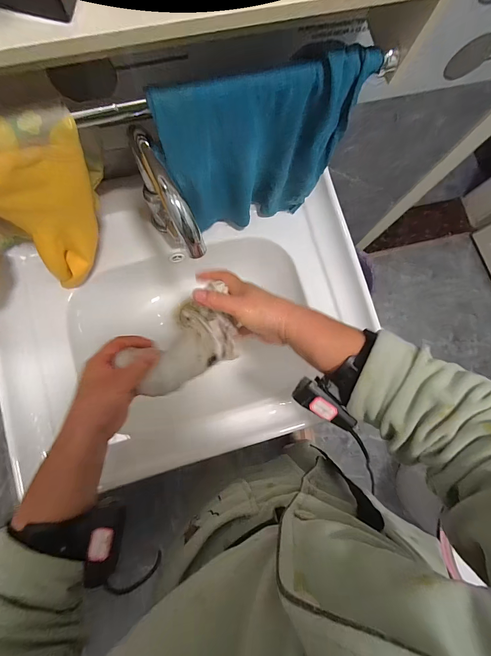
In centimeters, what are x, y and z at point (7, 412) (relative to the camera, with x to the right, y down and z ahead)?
(-36.2, 12.8, 47.1)

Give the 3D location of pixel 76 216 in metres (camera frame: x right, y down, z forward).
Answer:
(-0.223, -0.147, 0.409)

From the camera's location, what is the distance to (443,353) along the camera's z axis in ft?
4.222

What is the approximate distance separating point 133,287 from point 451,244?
55.64 inches

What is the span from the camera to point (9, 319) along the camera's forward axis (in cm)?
51.6

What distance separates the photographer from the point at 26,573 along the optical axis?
273 mm

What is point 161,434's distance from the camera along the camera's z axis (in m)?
0.560

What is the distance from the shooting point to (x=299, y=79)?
0.318m

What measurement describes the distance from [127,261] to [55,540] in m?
0.435

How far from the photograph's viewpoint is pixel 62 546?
0.960 feet

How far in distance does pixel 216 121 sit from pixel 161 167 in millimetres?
79

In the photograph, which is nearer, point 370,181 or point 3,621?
point 3,621

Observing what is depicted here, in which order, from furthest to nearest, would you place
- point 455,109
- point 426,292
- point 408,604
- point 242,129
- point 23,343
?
point 426,292, point 455,109, point 23,343, point 242,129, point 408,604

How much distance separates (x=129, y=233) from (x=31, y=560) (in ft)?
1.570

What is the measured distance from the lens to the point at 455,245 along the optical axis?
4.529 feet

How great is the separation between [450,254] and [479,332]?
14.65 inches

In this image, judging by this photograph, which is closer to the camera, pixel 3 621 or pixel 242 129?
pixel 3 621

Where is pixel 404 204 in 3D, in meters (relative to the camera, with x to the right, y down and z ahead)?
(0.472, -0.368, 0.920)

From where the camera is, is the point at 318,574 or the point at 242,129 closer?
the point at 318,574

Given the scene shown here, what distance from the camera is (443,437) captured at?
0.886 ft

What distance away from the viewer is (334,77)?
315 mm

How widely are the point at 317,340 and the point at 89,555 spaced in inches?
12.05

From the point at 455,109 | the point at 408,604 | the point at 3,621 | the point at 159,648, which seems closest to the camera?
the point at 408,604
